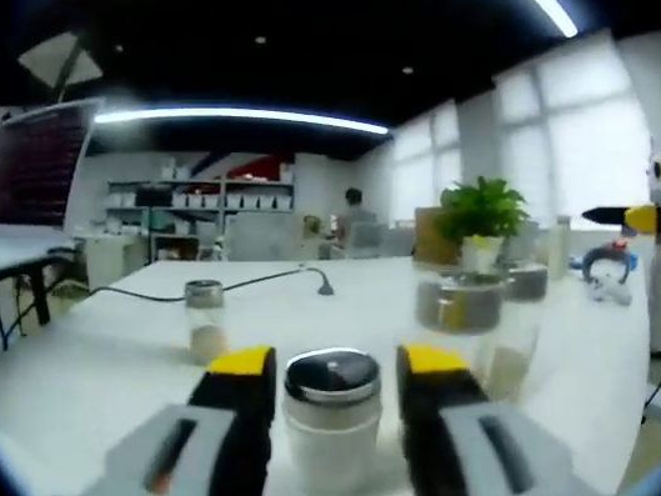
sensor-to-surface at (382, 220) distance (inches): 187
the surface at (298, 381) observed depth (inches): 4
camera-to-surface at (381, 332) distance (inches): 15
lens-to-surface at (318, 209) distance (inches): 211
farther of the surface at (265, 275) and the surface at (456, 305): surface at (265, 275)
